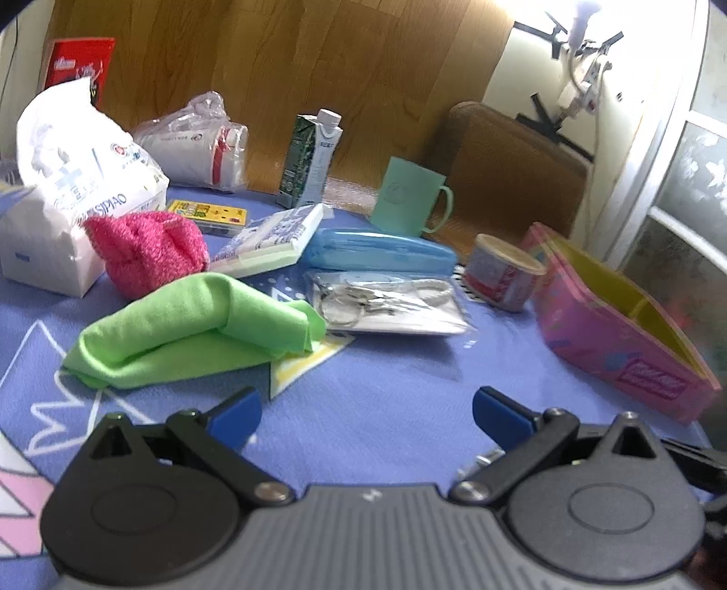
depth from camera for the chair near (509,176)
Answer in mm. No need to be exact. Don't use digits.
five hundred seventeen millimetres
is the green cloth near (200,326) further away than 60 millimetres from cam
yes
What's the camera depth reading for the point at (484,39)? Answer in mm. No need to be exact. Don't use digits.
three hundred eighty-eight millimetres
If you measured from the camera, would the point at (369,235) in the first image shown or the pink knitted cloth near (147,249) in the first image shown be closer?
the pink knitted cloth near (147,249) in the first image shown
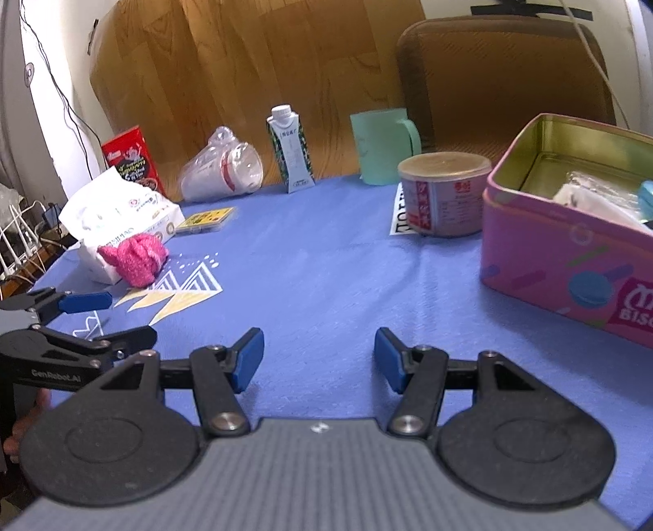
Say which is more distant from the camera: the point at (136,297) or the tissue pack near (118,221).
the tissue pack near (118,221)
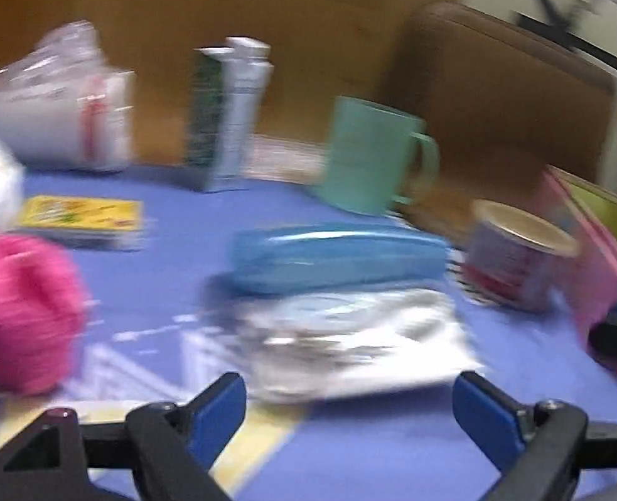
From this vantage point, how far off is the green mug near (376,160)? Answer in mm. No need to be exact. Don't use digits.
four hundred twenty-one millimetres
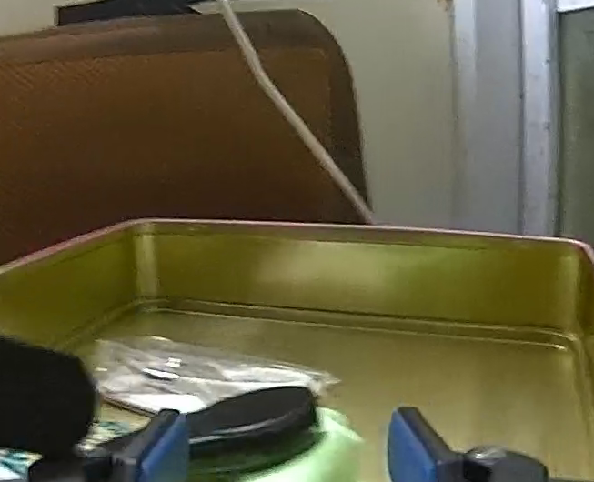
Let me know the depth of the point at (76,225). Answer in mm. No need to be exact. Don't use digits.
five hundred eight millimetres
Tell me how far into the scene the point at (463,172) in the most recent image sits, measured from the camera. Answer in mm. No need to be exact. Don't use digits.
five hundred eighty-four millimetres
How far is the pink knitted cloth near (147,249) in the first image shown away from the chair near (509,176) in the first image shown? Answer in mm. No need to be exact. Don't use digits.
five hundred forty-nine millimetres
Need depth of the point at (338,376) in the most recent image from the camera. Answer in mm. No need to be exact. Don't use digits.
three hundred sixty-seven millimetres
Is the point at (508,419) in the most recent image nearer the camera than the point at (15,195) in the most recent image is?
yes
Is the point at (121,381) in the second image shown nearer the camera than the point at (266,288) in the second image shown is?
yes
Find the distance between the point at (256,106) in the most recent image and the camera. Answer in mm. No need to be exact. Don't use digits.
five hundred twenty-one millimetres
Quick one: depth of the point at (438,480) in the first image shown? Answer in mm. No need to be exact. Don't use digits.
one hundred fifty-one millimetres
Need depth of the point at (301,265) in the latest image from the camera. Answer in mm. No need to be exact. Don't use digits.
four hundred forty-four millimetres
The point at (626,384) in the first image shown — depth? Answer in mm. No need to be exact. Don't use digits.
two hundred ninety-two millimetres
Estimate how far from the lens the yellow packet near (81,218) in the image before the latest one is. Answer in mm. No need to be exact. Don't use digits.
two hundred seventy-three millimetres
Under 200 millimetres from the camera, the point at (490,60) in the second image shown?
no
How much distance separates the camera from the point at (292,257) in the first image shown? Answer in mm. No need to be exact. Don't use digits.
two hundred seven millimetres
